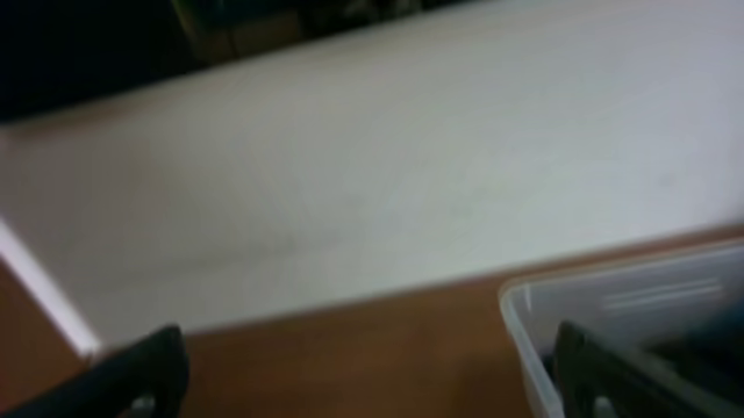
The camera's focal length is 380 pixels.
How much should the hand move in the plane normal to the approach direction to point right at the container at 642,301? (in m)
right by 0.272 m / down by 0.178 m
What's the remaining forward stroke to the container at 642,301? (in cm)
~22.9 cm
